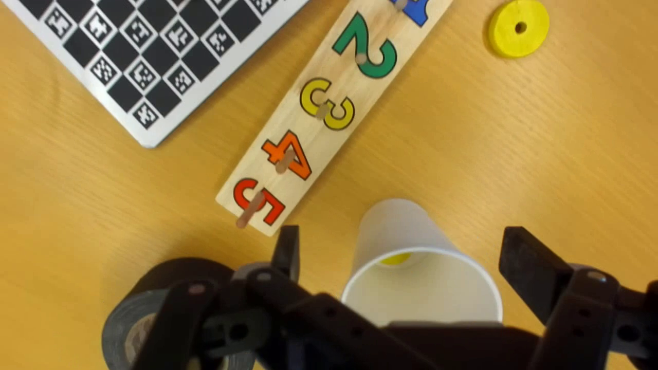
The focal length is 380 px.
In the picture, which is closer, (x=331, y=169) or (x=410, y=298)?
(x=410, y=298)

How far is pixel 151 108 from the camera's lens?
278mm

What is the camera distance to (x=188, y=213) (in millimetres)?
312

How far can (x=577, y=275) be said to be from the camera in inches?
4.57

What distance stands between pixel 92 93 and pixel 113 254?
0.14 metres

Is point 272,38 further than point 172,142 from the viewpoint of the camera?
No

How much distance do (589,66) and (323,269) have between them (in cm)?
25.1

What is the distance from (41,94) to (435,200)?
0.31m

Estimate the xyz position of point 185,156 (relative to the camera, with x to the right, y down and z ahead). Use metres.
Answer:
(-0.114, -0.024, 0.297)

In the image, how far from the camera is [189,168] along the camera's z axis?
30.0 centimetres

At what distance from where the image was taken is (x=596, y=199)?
0.30m

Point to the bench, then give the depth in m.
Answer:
[462, 153], 0.288 m

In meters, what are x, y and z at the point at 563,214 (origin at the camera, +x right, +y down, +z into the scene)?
(0.186, 0.021, 0.301)

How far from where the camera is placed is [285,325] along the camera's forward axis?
9.5 centimetres

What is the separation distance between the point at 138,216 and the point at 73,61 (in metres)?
0.12

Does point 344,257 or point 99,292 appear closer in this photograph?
point 344,257

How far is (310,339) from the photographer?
8.7 centimetres

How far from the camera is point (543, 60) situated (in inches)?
10.43

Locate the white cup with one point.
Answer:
(396,225)

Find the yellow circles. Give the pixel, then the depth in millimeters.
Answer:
(521, 40), 252 millimeters
